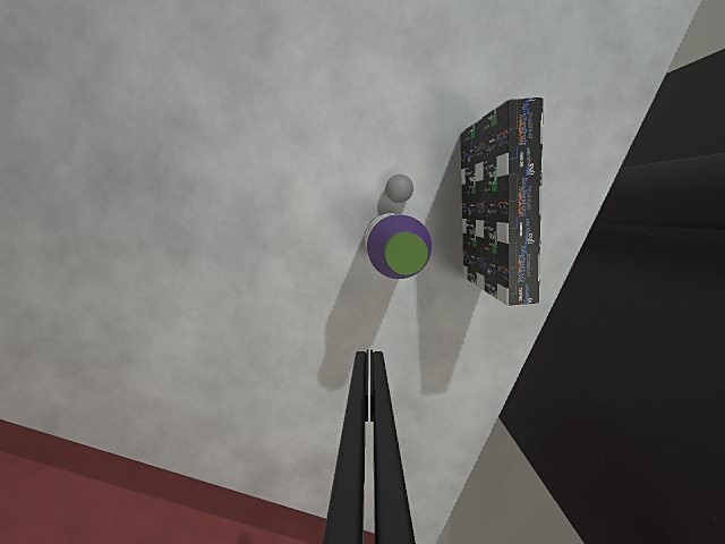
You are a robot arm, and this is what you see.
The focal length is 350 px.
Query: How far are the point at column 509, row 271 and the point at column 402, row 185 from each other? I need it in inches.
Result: 5.2
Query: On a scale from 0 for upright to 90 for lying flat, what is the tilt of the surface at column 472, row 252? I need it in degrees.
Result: 0
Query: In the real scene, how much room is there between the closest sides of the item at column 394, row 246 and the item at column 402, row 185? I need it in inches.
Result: 0.4
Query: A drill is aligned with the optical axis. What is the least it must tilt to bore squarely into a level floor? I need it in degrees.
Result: 11
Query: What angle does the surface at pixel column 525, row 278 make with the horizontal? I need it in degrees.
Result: 0
